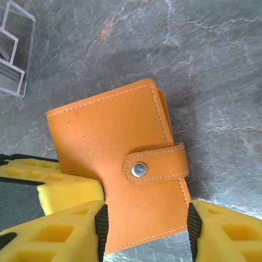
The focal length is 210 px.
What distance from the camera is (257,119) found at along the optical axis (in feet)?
0.432

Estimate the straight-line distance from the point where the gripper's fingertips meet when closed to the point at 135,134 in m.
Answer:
0.052

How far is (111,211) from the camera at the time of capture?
0.143 metres

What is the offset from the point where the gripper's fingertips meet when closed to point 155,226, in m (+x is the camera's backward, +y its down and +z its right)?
(-0.048, 0.029, 0.009)

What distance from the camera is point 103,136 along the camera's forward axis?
0.445ft

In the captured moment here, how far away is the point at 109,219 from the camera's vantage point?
144 mm

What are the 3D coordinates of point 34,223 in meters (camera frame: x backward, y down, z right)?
(-0.071, 0.030, -0.031)

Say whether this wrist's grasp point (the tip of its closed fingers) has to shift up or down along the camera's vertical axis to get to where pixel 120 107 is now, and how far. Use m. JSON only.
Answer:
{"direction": "up", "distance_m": 0.049}

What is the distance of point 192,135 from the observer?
15.8cm

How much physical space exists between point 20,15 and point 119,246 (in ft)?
0.812

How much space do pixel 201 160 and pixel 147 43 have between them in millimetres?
101

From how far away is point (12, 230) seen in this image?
6.8 centimetres

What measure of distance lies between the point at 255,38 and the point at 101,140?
11.7cm

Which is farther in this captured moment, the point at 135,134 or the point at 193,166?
the point at 193,166

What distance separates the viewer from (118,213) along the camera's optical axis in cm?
14.2

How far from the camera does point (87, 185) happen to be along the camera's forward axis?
13.4 cm

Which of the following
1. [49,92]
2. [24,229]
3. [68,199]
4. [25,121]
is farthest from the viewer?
[25,121]

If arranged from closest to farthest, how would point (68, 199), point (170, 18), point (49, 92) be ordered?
1. point (68, 199)
2. point (170, 18)
3. point (49, 92)

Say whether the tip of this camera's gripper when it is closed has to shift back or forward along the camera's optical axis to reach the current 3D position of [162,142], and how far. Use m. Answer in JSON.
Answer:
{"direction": "forward", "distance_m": 0.039}

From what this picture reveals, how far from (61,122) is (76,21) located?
0.410ft

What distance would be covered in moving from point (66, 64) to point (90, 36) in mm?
41

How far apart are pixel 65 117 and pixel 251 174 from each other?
0.127 meters

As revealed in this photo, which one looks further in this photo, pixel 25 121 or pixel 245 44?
pixel 25 121

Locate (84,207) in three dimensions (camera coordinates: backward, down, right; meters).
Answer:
(-0.083, 0.029, -0.018)

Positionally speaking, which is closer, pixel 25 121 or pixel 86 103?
pixel 86 103

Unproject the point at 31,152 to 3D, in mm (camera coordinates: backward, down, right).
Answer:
(-280, 27, -126)

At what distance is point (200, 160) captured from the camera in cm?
15.6
